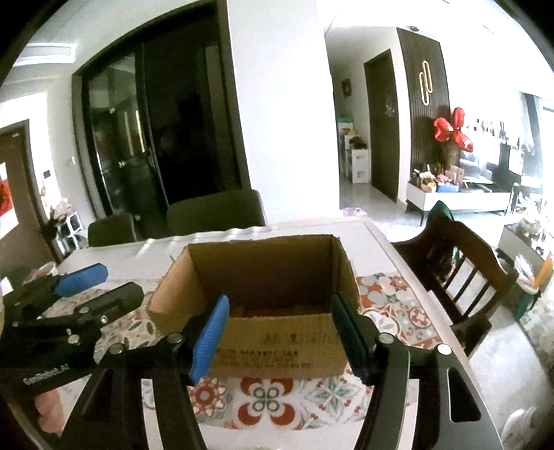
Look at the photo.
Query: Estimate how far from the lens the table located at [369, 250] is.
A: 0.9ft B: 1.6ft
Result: B: 1.6ft
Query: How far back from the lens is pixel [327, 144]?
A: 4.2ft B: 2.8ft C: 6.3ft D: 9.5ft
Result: A: 4.2ft
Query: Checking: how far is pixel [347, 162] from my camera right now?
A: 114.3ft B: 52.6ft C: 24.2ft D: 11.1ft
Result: D: 11.1ft
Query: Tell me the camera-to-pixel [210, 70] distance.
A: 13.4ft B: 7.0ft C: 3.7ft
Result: C: 3.7ft
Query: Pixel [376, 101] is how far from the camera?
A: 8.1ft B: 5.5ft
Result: A: 8.1ft
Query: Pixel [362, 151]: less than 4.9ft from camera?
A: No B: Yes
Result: A: No
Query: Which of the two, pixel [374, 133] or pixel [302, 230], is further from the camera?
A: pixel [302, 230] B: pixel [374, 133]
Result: B: pixel [374, 133]
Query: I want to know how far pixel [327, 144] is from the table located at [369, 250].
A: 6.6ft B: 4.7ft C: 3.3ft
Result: C: 3.3ft
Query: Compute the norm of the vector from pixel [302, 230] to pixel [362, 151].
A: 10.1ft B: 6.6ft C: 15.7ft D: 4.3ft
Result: A: 10.1ft
